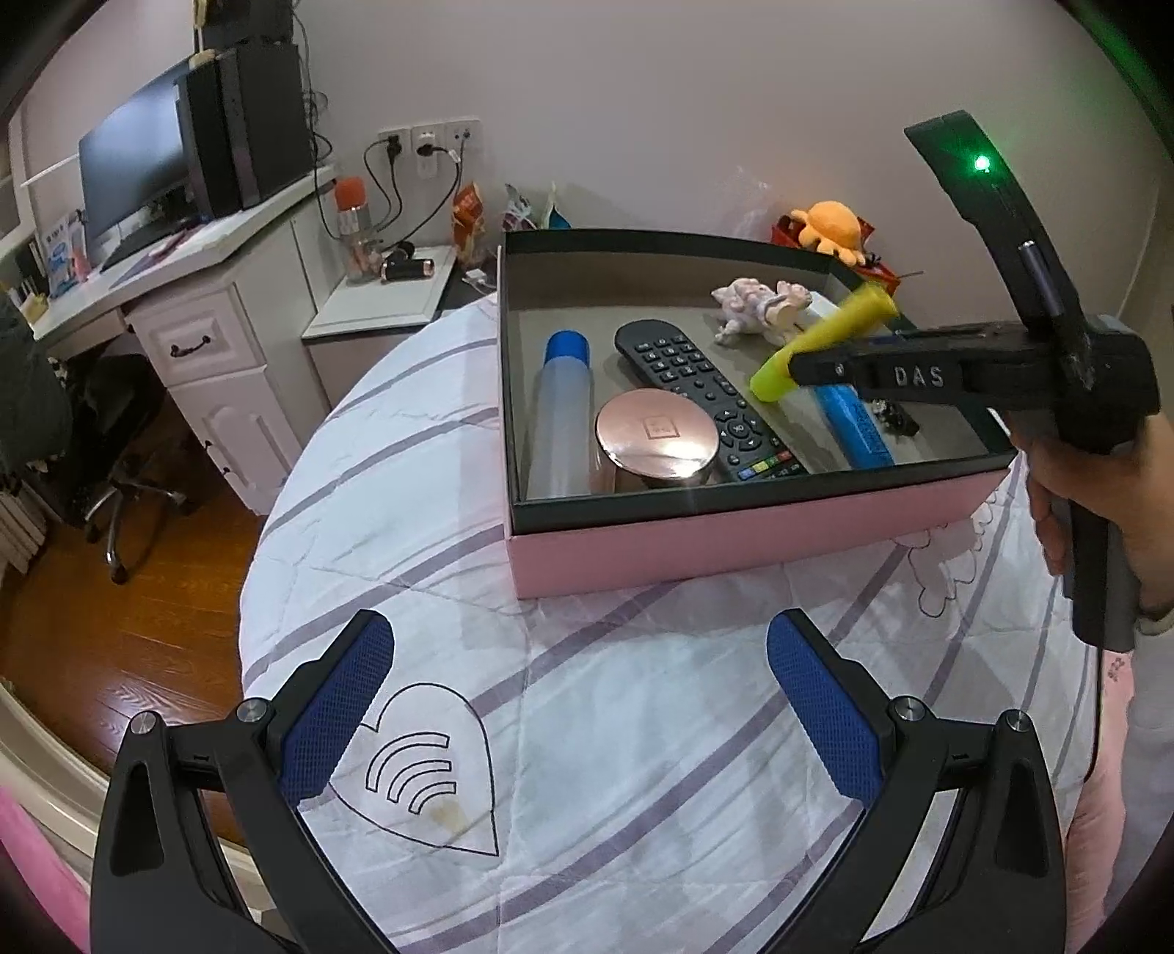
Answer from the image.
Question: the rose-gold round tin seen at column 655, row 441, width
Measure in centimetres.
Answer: about 4.4 cm

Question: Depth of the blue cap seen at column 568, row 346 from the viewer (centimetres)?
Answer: about 23.5 cm

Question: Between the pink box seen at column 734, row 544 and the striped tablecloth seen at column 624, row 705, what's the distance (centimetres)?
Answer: about 7.3 cm

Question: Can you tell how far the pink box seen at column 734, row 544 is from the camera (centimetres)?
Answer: about 16.4 cm

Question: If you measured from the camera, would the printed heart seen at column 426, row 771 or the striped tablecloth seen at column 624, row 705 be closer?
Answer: the printed heart

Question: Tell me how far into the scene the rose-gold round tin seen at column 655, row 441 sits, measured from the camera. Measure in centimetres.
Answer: about 15.5 cm

